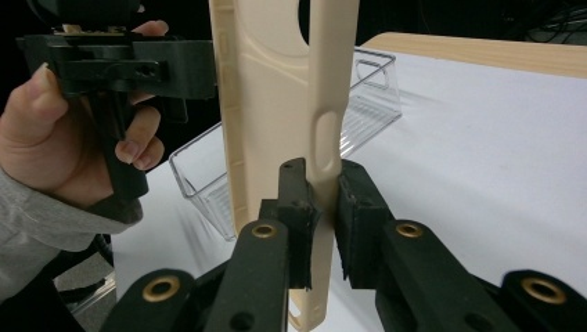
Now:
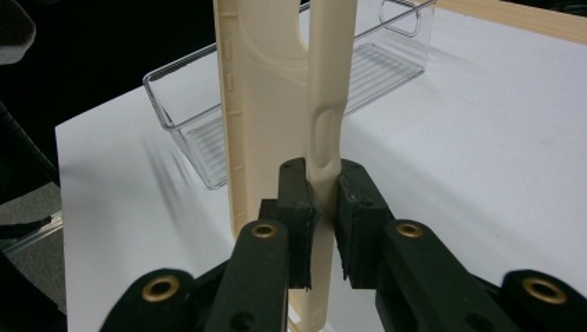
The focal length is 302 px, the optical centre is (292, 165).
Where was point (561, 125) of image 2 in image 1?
[519, 149]
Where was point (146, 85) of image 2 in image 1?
[171, 162]
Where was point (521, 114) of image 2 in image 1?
[484, 143]
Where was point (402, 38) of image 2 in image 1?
[378, 90]
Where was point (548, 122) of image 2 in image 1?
[508, 148]
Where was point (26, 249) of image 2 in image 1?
[85, 312]
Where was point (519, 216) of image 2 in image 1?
[482, 236]
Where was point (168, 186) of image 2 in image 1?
[195, 241]
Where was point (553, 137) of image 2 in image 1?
[511, 162]
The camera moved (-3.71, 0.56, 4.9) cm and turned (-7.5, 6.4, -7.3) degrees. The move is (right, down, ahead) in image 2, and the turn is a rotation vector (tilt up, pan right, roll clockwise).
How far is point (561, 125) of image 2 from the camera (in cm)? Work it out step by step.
Match in image 1: (519, 149)
Lens distortion: small
Without the rotation = (519, 149) rotated by (7.5, -6.4, 7.3) degrees = (474, 137)
Disparity in x = 474 - 561 = -87 px
Pixels from centre = 474 - 292 = 182 px
Depth = (focal length * move right - pixels from centre * move ahead) / disparity = (302 * (-3.71) - 182 * 4.9) / (-87) = (-1120.42 - 891.8) / (-87) = -2012.22 / (-87) = 23.1 cm
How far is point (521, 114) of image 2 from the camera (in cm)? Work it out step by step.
Match in image 1: (484, 143)
Lens distortion: small
Without the rotation = (484, 143) rotated by (7.5, -6.4, 7.3) degrees = (445, 127)
Disparity in x = 445 - 521 = -76 px
Pixels from centre = 445 - 292 = 153 px
Depth = (focal length * move right - pixels from centre * move ahead) / disparity = (302 * (-3.71) - 153 * 4.9) / (-76) = (-1120.42 - 749.7) / (-76) = -1870.12 / (-76) = 24.6 cm
